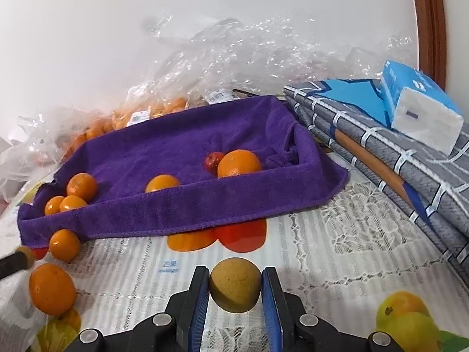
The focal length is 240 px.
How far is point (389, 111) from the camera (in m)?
0.234
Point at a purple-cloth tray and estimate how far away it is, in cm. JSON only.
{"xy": [297, 177], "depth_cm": 17.9}
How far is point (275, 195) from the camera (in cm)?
18.5
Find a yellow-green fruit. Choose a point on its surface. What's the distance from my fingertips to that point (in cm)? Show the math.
Where the fingertips would meet: pixel (237, 278), depth ~ 12.9 cm
Yellow-green fruit: pixel (236, 279), depth ~ 11.0 cm
Ahead = object depth - fingertip depth = 11.0 - 12.9 = -1.9 cm
Right of the fingertips ~ -0.1 cm
Down from the fingertips ~ -0.5 cm
Total distance = sqrt(ahead**2 + right**2 + down**2) = sqrt((-1.9)**2 + (-0.1)**2 + (-0.5)**2) = 2.0 cm
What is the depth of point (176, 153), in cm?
30.4
